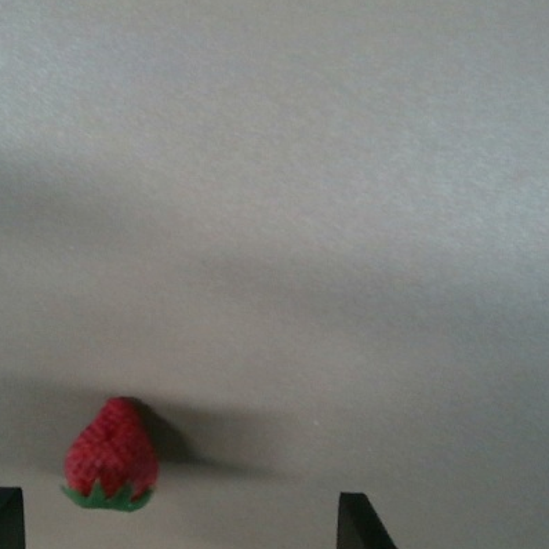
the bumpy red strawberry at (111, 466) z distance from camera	170 mm
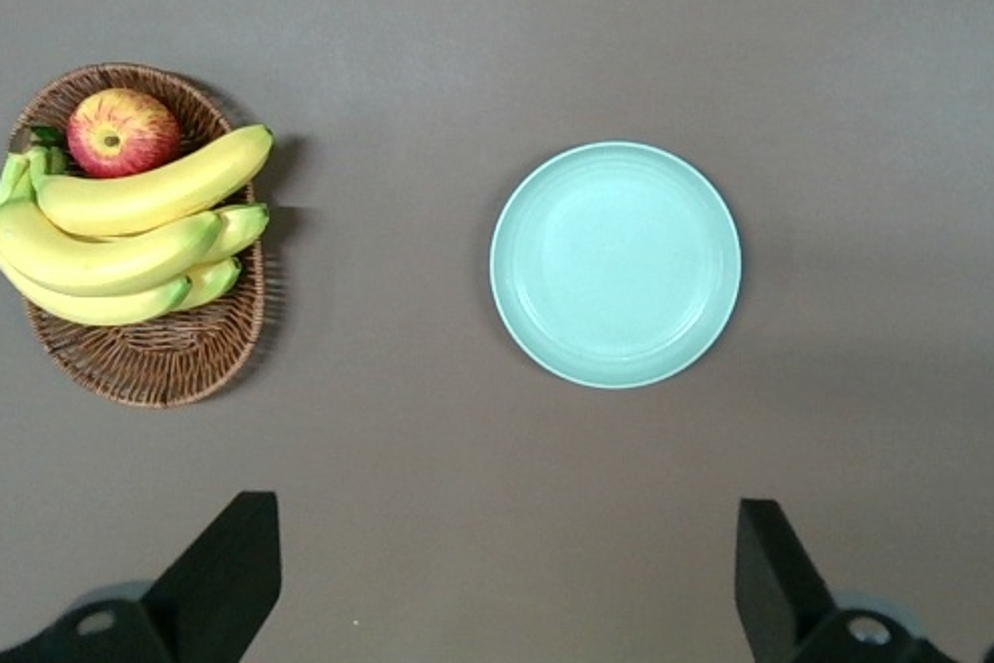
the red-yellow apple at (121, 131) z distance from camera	573 mm
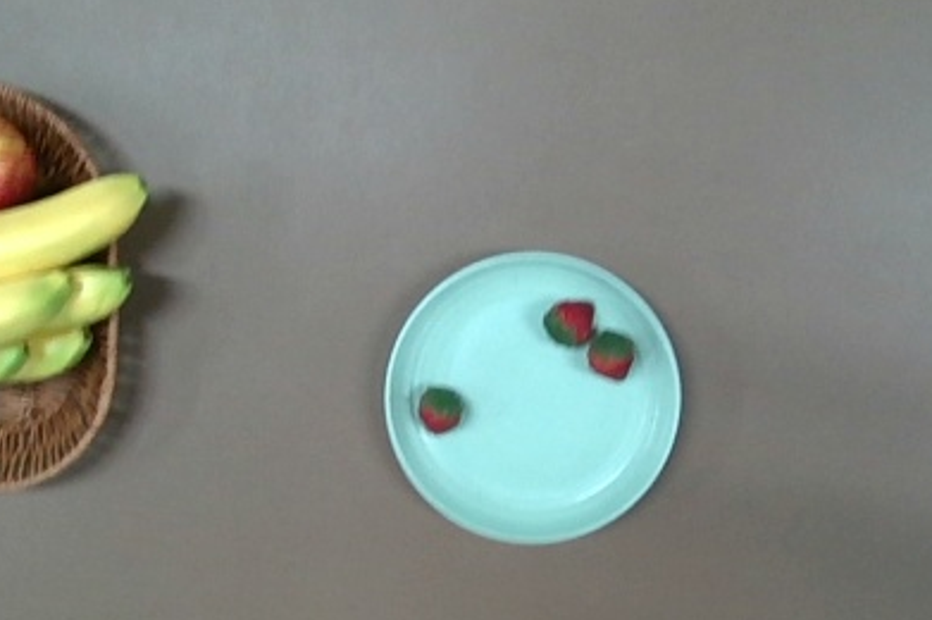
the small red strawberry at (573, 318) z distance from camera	614 mm
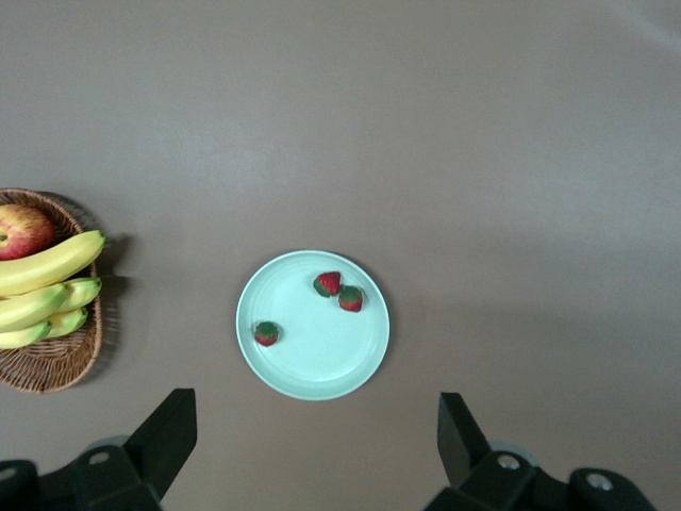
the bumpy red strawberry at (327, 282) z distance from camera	519 mm
